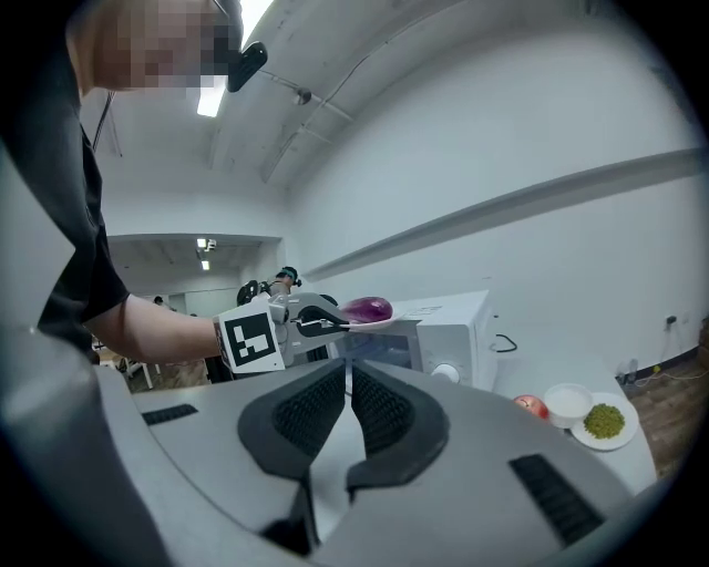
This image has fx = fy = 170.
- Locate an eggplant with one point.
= (367, 310)
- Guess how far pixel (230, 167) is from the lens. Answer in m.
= 2.0
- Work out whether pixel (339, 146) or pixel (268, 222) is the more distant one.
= pixel (268, 222)
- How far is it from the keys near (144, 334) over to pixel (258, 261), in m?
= no keys visible
